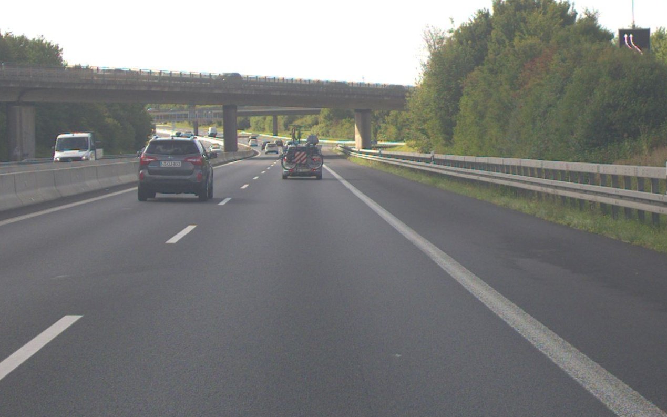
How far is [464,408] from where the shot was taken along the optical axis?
34.5 feet

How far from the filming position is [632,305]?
17315 mm

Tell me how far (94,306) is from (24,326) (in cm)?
186

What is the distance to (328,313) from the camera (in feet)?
53.4

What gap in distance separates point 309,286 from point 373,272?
260 centimetres

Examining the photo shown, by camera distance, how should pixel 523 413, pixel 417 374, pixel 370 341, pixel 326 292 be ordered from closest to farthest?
1. pixel 523 413
2. pixel 417 374
3. pixel 370 341
4. pixel 326 292

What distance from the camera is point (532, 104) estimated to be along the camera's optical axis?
7953 cm

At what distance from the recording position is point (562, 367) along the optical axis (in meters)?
12.5

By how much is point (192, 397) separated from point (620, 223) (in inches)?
849

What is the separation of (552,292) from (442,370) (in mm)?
7258

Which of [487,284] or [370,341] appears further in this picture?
[487,284]

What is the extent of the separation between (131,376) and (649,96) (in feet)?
154

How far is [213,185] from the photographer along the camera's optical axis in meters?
46.4

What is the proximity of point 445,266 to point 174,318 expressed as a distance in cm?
756

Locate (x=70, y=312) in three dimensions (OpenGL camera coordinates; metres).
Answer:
(-2.38, -0.93, -16.36)

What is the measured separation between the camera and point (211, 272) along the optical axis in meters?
21.2

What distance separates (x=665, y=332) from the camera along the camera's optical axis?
48.6 ft

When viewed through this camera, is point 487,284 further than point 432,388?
Yes

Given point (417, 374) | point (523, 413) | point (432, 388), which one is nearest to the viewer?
point (523, 413)

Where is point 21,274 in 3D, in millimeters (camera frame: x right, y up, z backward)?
(-3567, -752, -20610)

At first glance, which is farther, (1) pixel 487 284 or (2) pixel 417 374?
(1) pixel 487 284

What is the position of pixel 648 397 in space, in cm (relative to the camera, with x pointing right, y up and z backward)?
(190, -113, -1088)

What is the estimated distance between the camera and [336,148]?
78562 mm
